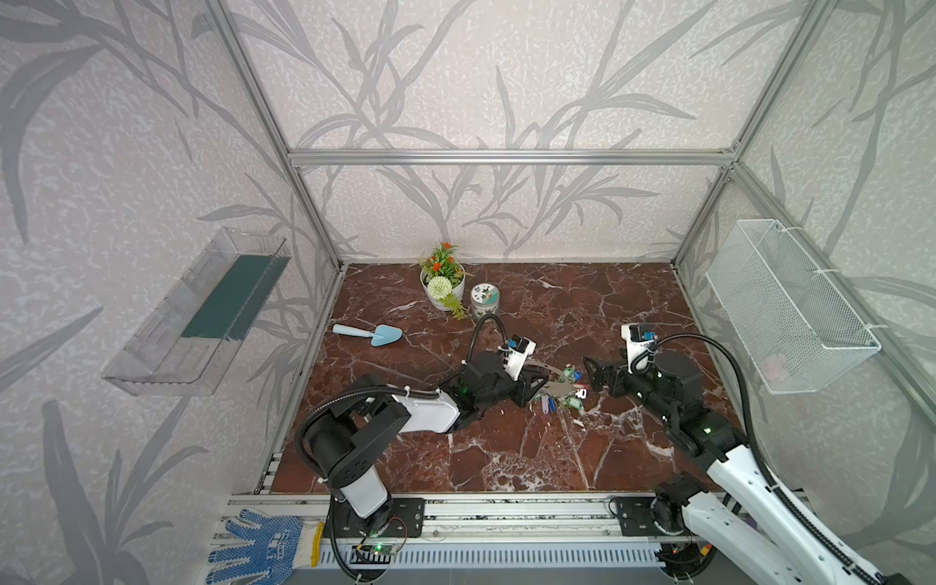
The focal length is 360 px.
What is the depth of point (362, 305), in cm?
113.0
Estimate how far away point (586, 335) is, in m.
1.057
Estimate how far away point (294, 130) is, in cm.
93.0
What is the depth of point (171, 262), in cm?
64.2
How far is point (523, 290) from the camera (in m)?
1.162
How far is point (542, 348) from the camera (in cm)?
102.4
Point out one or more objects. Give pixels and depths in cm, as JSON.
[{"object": "potted artificial flower plant", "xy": [441, 277], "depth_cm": 98.9}]
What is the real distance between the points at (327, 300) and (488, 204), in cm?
62.2
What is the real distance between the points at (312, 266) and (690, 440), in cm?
110.9
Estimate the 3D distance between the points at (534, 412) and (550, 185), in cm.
64.5
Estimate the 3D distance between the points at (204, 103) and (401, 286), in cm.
64.6
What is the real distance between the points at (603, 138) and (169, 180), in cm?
95.6
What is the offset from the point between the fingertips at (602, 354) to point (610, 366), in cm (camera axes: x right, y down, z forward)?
-1.4, 0.8, -9.6
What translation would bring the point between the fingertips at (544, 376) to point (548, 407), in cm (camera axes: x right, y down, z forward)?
1.6, 8.8, 4.5
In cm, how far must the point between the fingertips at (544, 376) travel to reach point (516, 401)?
10.5
